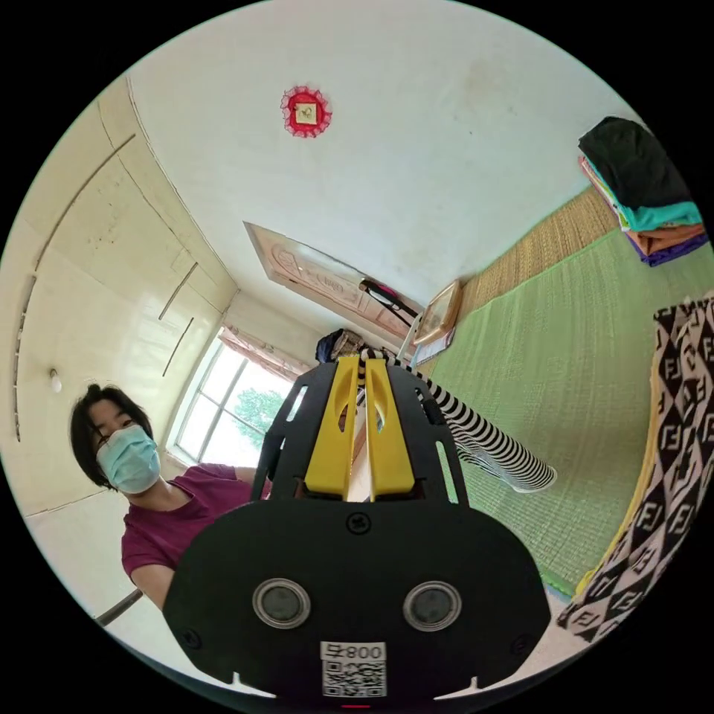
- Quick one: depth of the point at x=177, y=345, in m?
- ~2.694 metres
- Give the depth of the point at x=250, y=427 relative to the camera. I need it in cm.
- ~359.2 centimetres
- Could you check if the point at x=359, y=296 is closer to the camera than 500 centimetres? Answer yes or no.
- Yes
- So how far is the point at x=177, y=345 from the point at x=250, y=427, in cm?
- ~201.4 centimetres
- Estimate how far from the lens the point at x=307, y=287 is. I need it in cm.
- ~255.1 centimetres
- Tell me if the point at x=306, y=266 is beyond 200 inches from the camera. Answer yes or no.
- No
